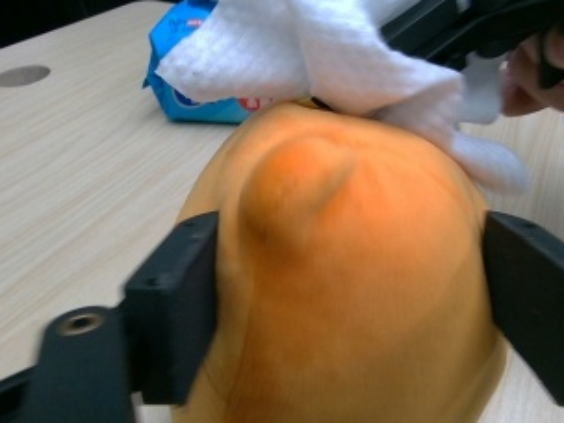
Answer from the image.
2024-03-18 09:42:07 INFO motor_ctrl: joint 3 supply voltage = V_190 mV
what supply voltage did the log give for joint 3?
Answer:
the log gives V_190 mV for joint 3.
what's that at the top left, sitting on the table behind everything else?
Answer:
it's a shiny blue packet with some white and red on it.
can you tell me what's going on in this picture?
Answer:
a smooth orange rounded object sits between black gripper jaws while a white cloth or wipe is held against its top, over a light wood table.
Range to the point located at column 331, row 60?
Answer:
Maybe 3.9 inches.
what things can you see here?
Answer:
orange rounded object, white cloth or wipe, blue packet, table, black grippers
